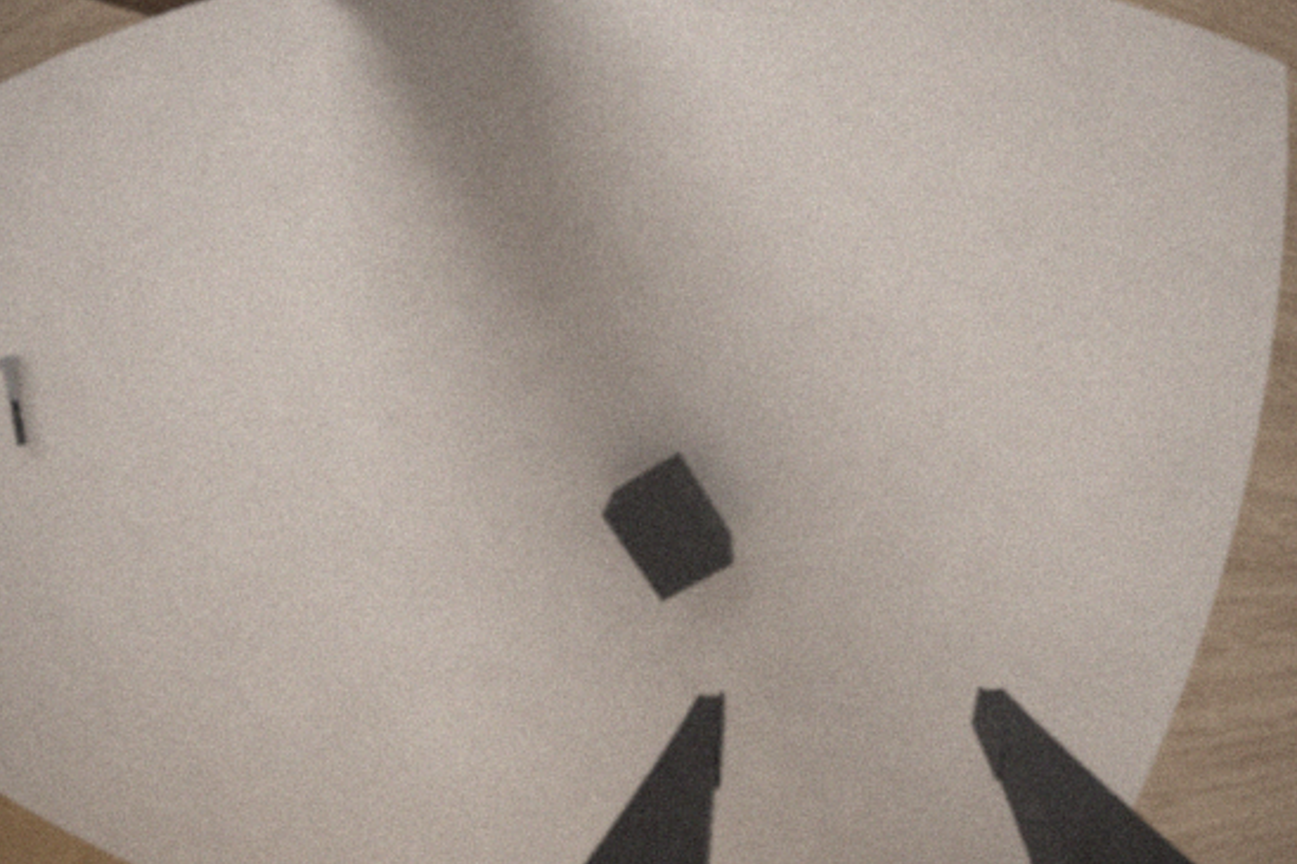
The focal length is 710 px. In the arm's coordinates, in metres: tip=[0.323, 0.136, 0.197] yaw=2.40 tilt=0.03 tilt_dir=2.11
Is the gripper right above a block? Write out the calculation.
Block: at (670, 529)
Spot straight below the gripper: (785, 454)
Error right in the image ~ -0.040 m
Error up in the image ~ -0.018 m
Image right, in the arm's axes = (cos(yaw), sin(yaw)) = (cos(2.40), sin(2.40)) = (-0.737, 0.675)
Image up, in the arm's axes = (-sin(yaw), cos(yaw)) = (-0.675, -0.737)
Move = error right * image right + error up * image up = -0.040 * (-0.737, 0.675) + (-0.018) * (-0.675, -0.737) = (0.042, -0.014) m
Target = tip + move = (0.323, 0.136) + (0.042, -0.014) = (0.365, 0.122) m
Length of the move = sqrt(0.042**2 + (-0.014)**2) = 0.044 m
Lined up (within 0.02 m)? 0.044 >= 0.02, so no
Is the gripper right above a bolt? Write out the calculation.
Bolt: at (13, 396)
Spot straight below the gripper: (785, 454)
Error right in the image ~ -0.408 m
Error up in the image ~ 0.041 m
Image right, in the arm's axes = (cos(yaw), sin(yaw)) = (cos(2.40), sin(2.40)) = (-0.737, 0.675)
Image up, in the arm's axes = (-sin(yaw), cos(yaw)) = (-0.675, -0.737)
Move = error right * image right + error up * image up = -0.408 * (-0.737, 0.675) + 0.041 * (-0.675, -0.737) = (0.273, -0.306) m
Target = tip + move = (0.323, 0.136) + (0.273, -0.306) = (0.596, -0.170) m
Length of the move = sqrt(0.273**2 + (-0.306)**2) = 0.410 m
Lined up (within 0.02 m)? 0.410 >= 0.02, so no
